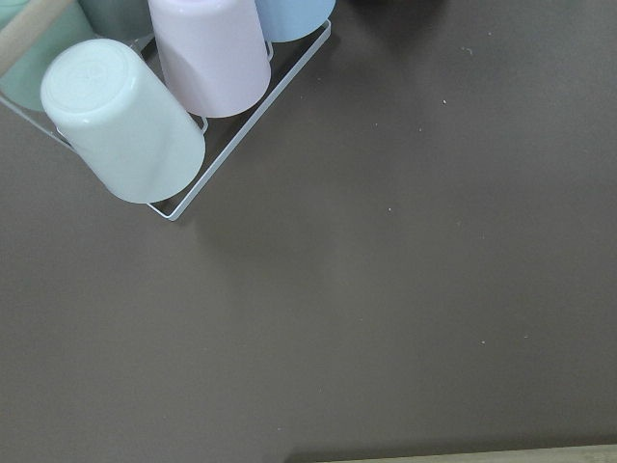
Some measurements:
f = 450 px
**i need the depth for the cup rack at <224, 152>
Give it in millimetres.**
Approximately 392 mm.

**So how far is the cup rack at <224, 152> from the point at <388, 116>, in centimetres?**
Approximately 15.1 cm.

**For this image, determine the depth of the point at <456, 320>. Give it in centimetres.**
Approximately 37.5 cm.

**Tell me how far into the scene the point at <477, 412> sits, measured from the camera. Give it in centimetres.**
Approximately 36.3 cm.

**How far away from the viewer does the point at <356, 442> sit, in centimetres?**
Approximately 36.1 cm.

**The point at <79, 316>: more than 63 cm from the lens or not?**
No.

